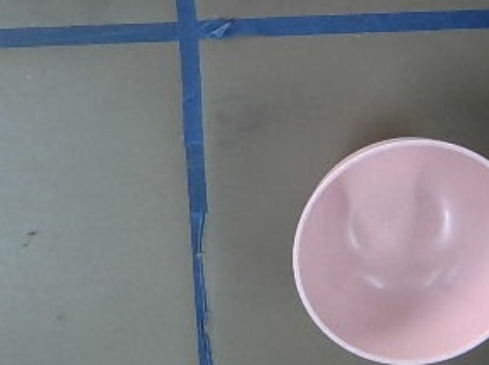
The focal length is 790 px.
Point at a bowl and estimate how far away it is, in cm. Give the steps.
Position in the image: (415, 250)
Edges: (361, 357), (465, 148)
Span in the image = √((465 − 361)² + (357 − 148)²) = 233 px
True span ≈ 11.9 cm
Distance = focal length × true span / span in the image = 790 × 11.9 / 233 = 40.3 cm
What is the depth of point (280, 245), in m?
0.443
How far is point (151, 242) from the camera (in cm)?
43.8
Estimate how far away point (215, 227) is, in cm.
43.8
